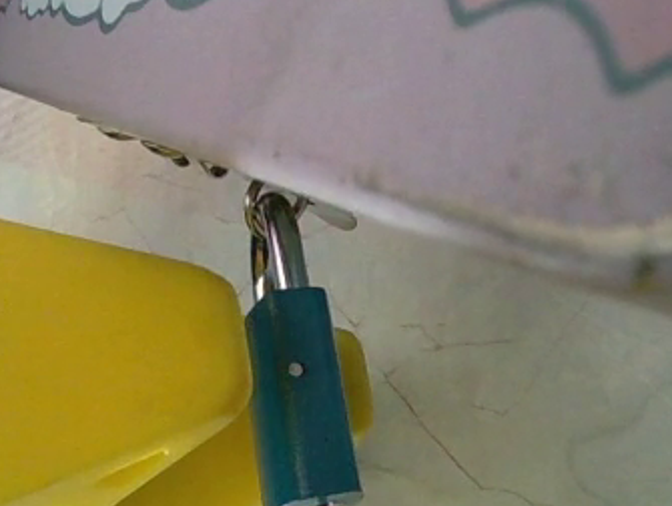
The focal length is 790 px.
farther from lens, the spot at 578,348 or the padlock @ 305,410 = spot at 578,348
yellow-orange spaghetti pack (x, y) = No yellow-orange spaghetti pack visible
